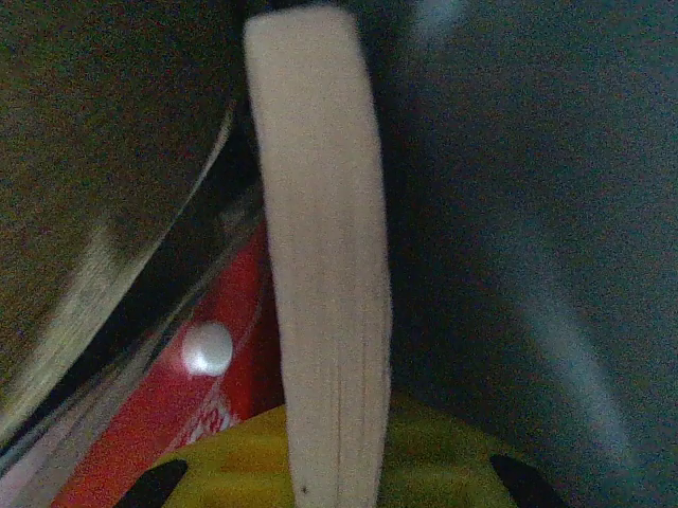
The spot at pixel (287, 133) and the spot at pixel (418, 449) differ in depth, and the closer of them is the spot at pixel (287, 133).
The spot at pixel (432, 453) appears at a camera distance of 7 centimeters.
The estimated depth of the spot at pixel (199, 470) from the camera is 6 centimeters.
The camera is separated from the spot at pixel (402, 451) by 7 centimeters.
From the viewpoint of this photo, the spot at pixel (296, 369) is 5 centimeters away.
